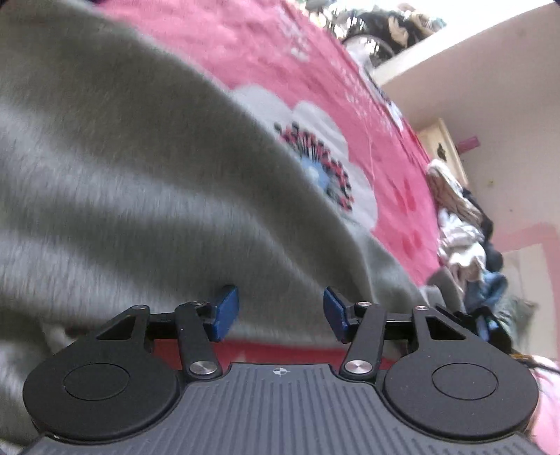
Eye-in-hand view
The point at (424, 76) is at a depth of 48.0 inches.
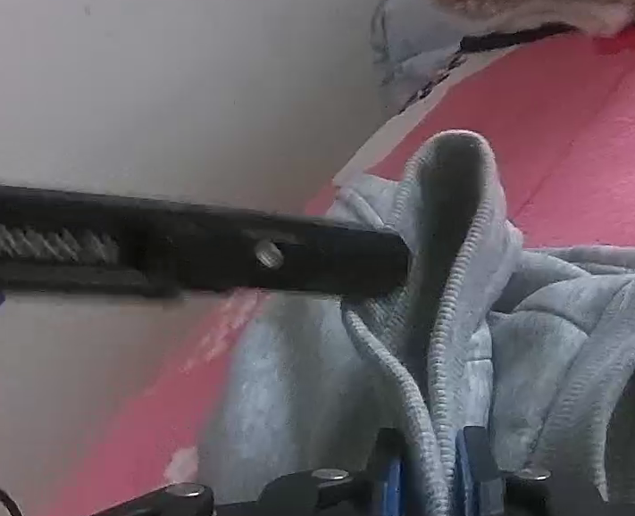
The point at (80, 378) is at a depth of 42.5 inches.
